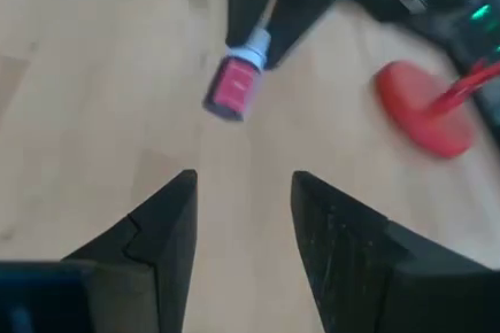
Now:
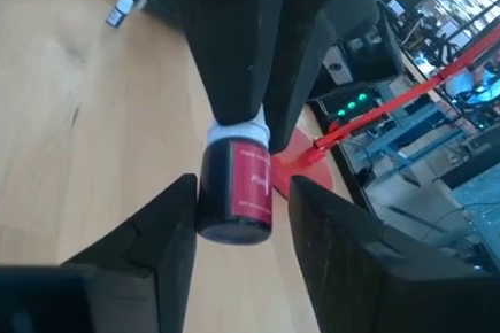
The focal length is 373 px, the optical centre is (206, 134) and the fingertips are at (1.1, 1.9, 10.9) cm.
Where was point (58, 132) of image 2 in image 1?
[188, 75]
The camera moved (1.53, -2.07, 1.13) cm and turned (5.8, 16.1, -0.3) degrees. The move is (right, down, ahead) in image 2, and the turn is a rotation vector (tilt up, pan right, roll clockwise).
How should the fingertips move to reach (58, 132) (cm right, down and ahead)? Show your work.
Same point in image 1: (188, 75)
Lens distortion: small
With the camera's turn undone = (188, 75) rotated by (-5.8, -16.1, 0.3) degrees = (80, 111)
Disparity in x = 80 - 58 = 22 px
Pixels from centre = 80 - 206 = -126 px
Depth = (focal length × move right - pixels from centre × move ahead) / disparity = (373 × 1.53 - (-126) × 1.13) / 22 = (570.69 - (-142.38)) / 22 = 713.07 / 22 = 32.4 cm
Right of the camera ≈ -13.0 cm
Down from the camera ≈ -0.1 cm
Offset = (right, down, depth) - fingertips = (-13.0, -0.1, 32.4) - (1.1, 1.9, 10.9) = (-14.1, -2.0, 21.5) cm
Between the fingers? no
